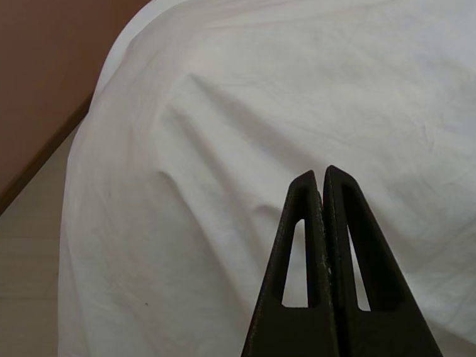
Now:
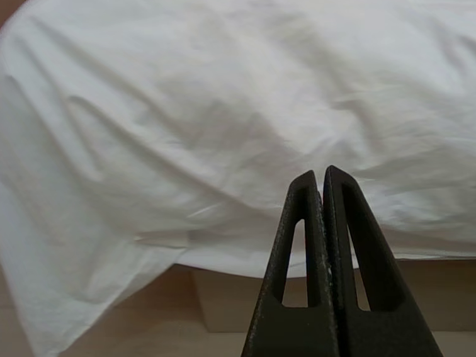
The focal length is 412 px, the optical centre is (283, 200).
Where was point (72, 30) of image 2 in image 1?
[259, 99]
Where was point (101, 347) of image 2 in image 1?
out of view
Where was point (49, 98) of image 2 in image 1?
[221, 204]
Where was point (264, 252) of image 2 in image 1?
out of view
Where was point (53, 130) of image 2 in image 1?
[223, 252]
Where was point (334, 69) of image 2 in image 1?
out of view
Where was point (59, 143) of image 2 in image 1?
[228, 269]
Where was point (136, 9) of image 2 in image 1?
[349, 65]
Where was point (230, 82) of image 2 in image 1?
out of view
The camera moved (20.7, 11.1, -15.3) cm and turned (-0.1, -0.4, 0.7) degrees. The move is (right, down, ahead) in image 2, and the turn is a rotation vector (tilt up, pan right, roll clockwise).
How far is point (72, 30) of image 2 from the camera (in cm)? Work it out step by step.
Same point in image 1: (259, 99)
Lens distortion: small
With the camera's turn undone = (259, 99) rotated by (0.1, 0.4, -0.7) degrees = (261, 99)
Parallax in x = 261 - 72 = 189 px
Pixels from centre = 261 - 283 = -22 px
Depth = (focal length * move right - pixels from centre * move ahead) / parallax = (412 * 20.7 - (-22) * (-15.3)) / 189 = (8528.4 - 336.6) / 189 = 8191.8 / 189 = 43.3 cm
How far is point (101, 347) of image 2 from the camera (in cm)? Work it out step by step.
Same point in image 1: out of view, so can't triangulate
Depth by eye: about 85.2 cm
